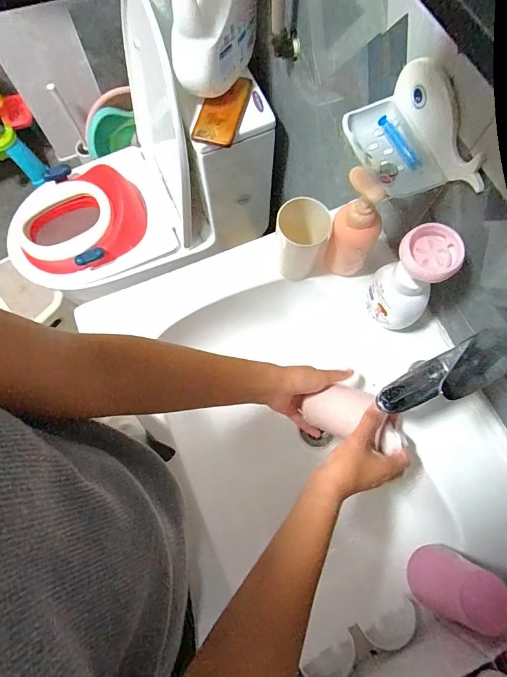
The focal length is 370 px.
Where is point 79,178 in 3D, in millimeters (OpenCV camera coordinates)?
(-452, -416, 967)

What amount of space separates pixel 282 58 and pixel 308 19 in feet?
0.24

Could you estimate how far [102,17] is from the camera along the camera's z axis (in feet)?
3.55

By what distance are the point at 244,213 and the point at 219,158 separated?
176 mm

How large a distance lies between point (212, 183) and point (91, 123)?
804mm

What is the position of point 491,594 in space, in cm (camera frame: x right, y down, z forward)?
(23.3, 25.0, 36.4)

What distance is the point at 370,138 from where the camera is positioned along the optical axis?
0.44 meters

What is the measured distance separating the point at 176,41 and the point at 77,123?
95.8cm

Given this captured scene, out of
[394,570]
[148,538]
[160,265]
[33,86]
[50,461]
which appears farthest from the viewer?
[33,86]

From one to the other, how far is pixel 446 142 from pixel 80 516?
492 millimetres

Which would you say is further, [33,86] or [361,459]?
[33,86]

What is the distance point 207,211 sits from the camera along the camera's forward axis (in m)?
0.88

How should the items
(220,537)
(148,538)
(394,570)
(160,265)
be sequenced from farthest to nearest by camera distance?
(160,265) → (220,537) → (394,570) → (148,538)

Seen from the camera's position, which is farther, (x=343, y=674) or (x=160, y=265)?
(x=160, y=265)

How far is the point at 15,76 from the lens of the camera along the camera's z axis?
118.3 cm

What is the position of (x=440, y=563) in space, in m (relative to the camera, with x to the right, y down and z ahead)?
(0.207, 0.249, 0.412)

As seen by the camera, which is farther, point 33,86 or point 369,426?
point 33,86

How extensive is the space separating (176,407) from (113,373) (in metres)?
0.09

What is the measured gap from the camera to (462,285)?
46.6cm

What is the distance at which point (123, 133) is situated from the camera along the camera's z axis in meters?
1.32

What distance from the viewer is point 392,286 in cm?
46.8

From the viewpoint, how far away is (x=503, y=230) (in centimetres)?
38.2

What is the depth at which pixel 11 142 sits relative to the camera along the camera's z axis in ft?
4.34
